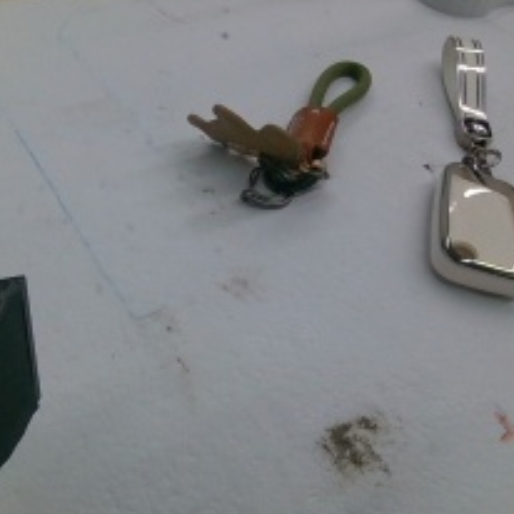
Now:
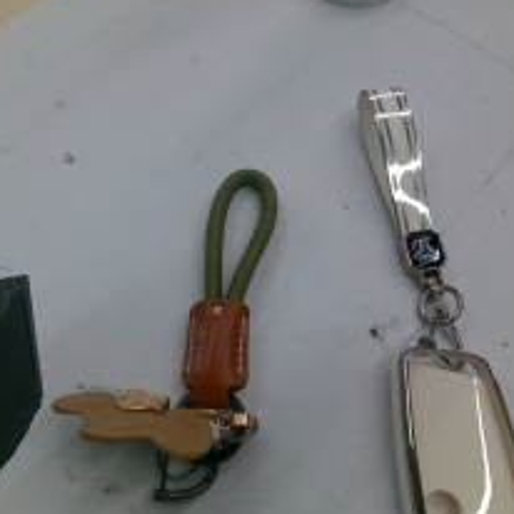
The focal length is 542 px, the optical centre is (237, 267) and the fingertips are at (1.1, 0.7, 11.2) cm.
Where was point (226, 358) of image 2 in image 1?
[316, 133]
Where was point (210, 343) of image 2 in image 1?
[307, 124]
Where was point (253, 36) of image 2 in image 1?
[372, 11]
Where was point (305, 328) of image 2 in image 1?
[375, 152]
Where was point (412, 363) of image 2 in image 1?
[456, 174]
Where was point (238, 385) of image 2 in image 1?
[321, 149]
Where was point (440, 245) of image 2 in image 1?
[489, 128]
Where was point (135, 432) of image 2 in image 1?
[240, 150]
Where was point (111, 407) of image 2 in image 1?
[230, 124]
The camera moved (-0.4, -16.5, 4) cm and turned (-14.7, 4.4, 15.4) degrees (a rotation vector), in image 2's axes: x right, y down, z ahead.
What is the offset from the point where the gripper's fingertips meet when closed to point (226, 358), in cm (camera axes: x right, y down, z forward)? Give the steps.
Match in image 1: (316, 133)
Lens distortion: small
Without the rotation = (316, 133) rotated by (14.7, -4.4, -15.4) degrees = (218, -38)
Parallax in y = -38 − 358 = -396 px
Pixels from centre = -38 − 267 = -305 px
Depth = (focal length × move down − pixels from centre × move ahead) ÷ parallax = (542 × (-16.5) − (-305) × 4) ÷ (-396) = (-8943 − (-1220)) ÷ (-396) = -7723 ÷ (-396) = 19.5 cm
Right of the camera = (x − centre x) × depth ÷ focal length = (226 − 237) × 19.5 ÷ 542 = -0.4 cm
Down from the camera = (y − centre y) × depth ÷ focal length = (358 − 267) × 19.5 ÷ 542 = 3.3 cm
From the fingertips = (right, down, depth) − fingertips = (-0.4, 3.3, 19.5) − (1.1, 0.7, 11.2) = (-1.5, 2.6, 8.3) cm
Between the fingers? no
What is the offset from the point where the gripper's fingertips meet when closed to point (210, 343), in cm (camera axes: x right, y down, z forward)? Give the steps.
Match in image 1: (307, 124)
Lens distortion: small
Without the rotation = (307, 124) rotated by (14.7, -4.4, -15.4) degrees = (206, -47)
Parallax in y = -47 − 343 = -390 px
Pixels from centre = -47 − 267 = -314 px
Depth = (focal length × move down − pixels from centre × move ahead) ÷ parallax = (542 × (-16.5) − (-314) × 4) ÷ (-390) = (-8943 − (-1256)) ÷ (-390) = -7687 ÷ (-390) = 19.7 cm
Right of the camera = (x − centre x) × depth ÷ focal length = (210 − 237) × 19.7 ÷ 542 = -1.0 cm
Down from the camera = (y − centre y) × depth ÷ focal length = (343 − 267) × 19.7 ÷ 542 = 2.8 cm
From the fingertips = (right, down, depth) − fingertips = (-1.0, 2.8, 19.7) − (1.1, 0.7, 11.2) = (-2.1, 2.1, 8.5) cm
Between the fingers? no
